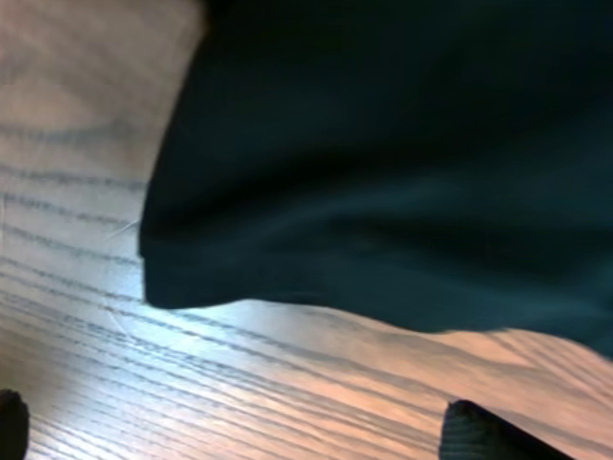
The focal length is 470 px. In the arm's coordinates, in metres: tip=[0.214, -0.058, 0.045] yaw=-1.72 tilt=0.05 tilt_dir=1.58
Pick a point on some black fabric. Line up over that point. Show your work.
Black fabric: at (426, 174)
Going straight down, the gripper lands at: (243, 283)
Error right in the image ≈ 0.048 m
Error up in the image ≈ 0.037 m
Image right, in the arm's axes = (cos(yaw), sin(yaw)) = (cos(-1.72), sin(-1.72)) = (-0.149, -0.989)
Image up, in the arm's axes = (-sin(yaw), cos(yaw)) = (0.989, -0.149)
Move = error right × image right + error up × image up = 0.048 × (-0.149, -0.989) + 0.037 × (0.989, -0.149) = (0.029, -0.053) m
New position = tip + move = (0.214, -0.058) + (0.029, -0.053) = (0.243, -0.111) m
Length of the move = √(0.029² + (-0.053)²) = 0.060 m
Lined up before moving (within 0.02 m)? 0.060 ≥ 0.02, so no
